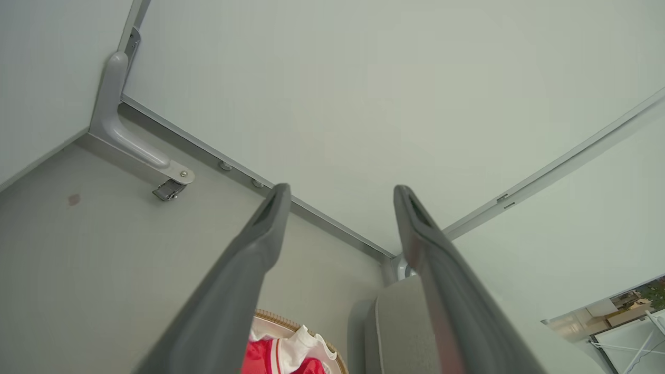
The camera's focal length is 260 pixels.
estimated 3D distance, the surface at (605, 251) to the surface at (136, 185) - 1543 millimeters.
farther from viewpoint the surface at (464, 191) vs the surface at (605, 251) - The surface at (605, 251).
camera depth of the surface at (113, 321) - 408 millimeters.
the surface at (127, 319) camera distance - 422 millimeters.
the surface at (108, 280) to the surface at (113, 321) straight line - 69 millimeters.
